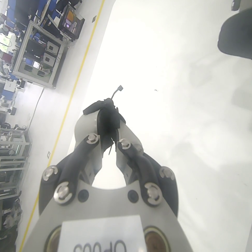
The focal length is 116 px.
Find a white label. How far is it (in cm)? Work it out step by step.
Location: (100, 233)
Opposite edges: (60, 233), (143, 233)
Size in the image = 143 - 60 = 83 px
Actual size ~ 3.7 cm
Distance = focal length * actual size / size in the image = 116 * 3.7 / 83 = 5.2 cm
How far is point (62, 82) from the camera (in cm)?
291.0
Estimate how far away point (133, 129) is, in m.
0.358
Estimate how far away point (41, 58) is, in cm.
292.7
